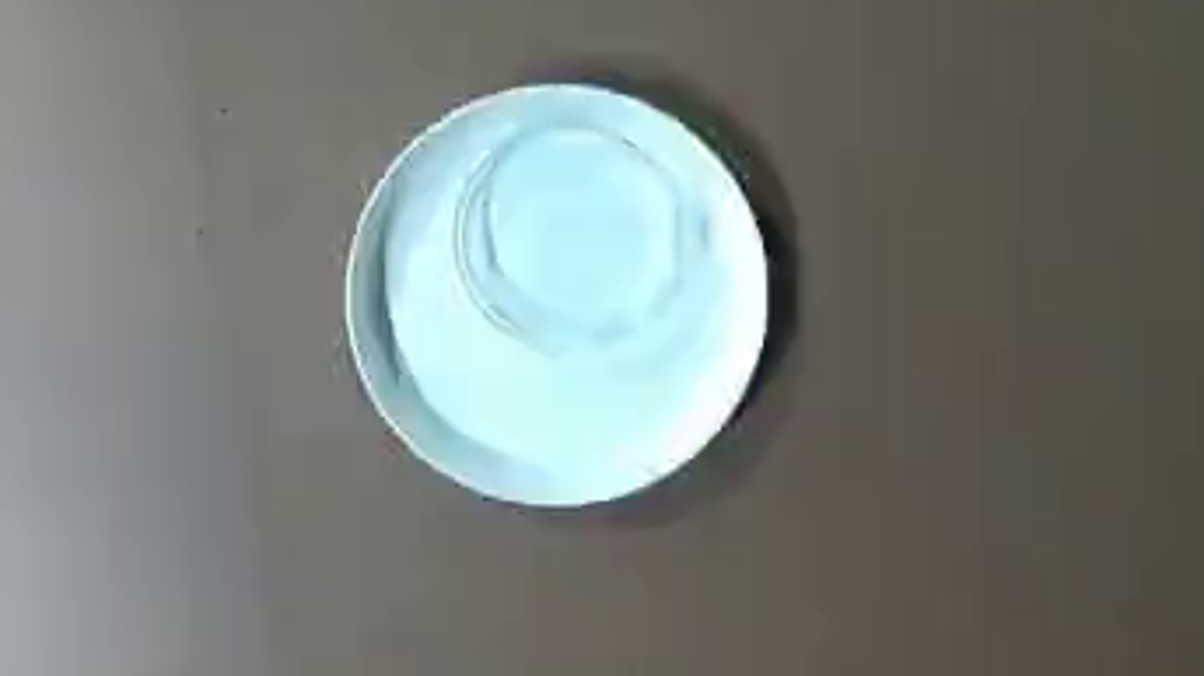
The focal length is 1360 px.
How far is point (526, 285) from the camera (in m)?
0.608
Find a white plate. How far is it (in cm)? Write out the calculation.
Location: (558, 253)
Endpoints: (556, 85), (556, 506)
Size in the image = 506 - 85 = 421 px
Actual size: about 18.5 cm
Distance = focal length * actual size / size in the image = 1360 * 18.5 / 421 = 59.8 cm
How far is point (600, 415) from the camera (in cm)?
61.6
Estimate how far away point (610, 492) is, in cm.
61.3
